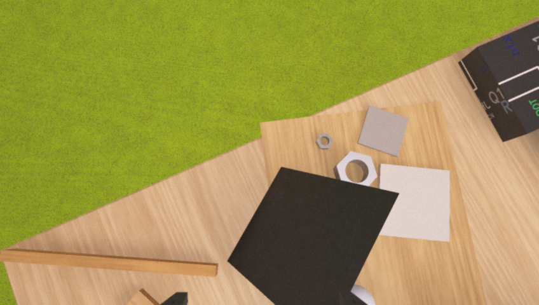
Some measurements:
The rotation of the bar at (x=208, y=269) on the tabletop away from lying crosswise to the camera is 4 degrees.
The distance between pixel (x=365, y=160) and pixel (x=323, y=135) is 2.0 in.
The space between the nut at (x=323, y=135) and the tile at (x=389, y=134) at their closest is 1.1 in.
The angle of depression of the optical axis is 79 degrees.
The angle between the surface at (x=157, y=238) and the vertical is 90 degrees.
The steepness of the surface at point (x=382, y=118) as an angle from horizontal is 0 degrees.
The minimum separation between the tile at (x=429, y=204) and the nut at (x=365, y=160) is 0.3 in.
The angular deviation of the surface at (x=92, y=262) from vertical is 90 degrees.
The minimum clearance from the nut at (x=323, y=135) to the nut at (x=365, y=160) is 0.7 in.
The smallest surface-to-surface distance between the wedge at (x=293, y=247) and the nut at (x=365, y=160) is 0.4 in.
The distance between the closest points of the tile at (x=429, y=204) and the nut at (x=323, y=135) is 2.3 in.
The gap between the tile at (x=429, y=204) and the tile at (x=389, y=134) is 0.4 in.
